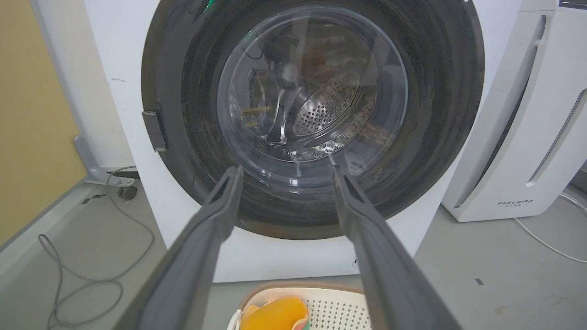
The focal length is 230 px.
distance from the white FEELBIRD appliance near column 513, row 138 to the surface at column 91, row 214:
1430 mm.
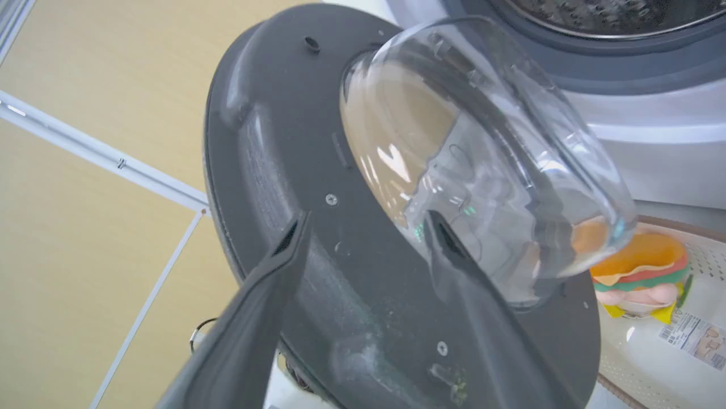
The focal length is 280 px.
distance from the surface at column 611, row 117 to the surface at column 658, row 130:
54 mm.
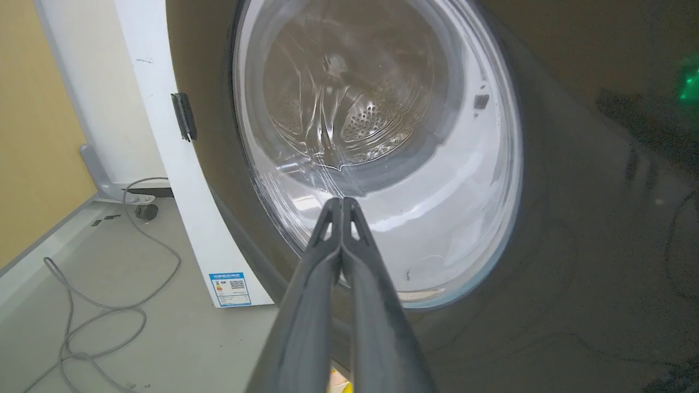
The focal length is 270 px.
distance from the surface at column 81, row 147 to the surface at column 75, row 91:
175 mm.
